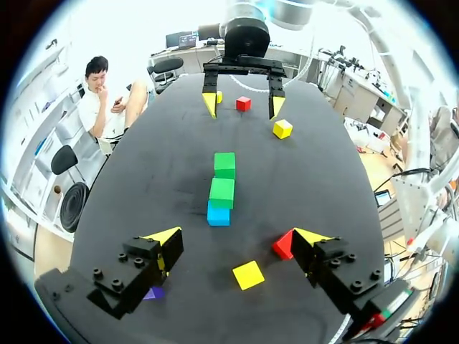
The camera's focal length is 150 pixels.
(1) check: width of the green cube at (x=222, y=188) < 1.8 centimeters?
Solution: No
